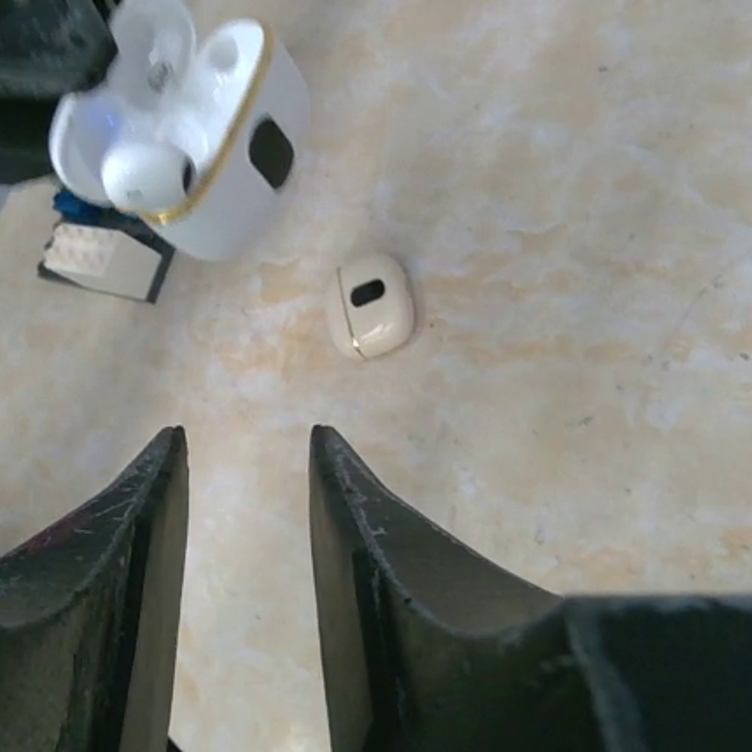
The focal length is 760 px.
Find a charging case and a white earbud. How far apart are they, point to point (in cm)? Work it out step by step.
Charging case: at (215, 97), depth ~ 17.0 cm
White earbud: at (147, 174), depth ~ 15.3 cm
Offset across the image ~ 2.4 cm
Depth offset = 17.0 - 15.3 = 1.7 cm
Total distance = sqrt(offset across the image**2 + depth offset**2) = sqrt(2.4**2 + 1.7**2) = 2.9 cm
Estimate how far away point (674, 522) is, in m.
0.291
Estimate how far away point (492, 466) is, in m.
0.338
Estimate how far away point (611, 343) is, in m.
0.326
